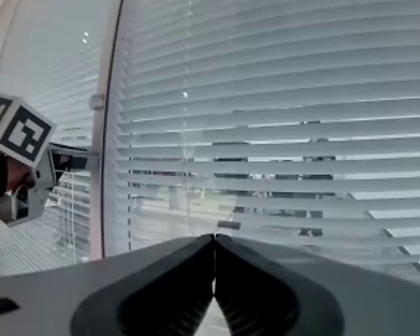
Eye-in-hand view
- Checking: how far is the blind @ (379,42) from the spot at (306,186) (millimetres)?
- 201 millimetres
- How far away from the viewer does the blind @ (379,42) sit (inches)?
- 7.7 inches
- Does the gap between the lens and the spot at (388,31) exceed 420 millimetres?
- no
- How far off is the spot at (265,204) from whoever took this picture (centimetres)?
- 27.7 centimetres
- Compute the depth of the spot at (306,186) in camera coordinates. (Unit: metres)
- 0.253 metres
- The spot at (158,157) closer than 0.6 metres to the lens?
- yes
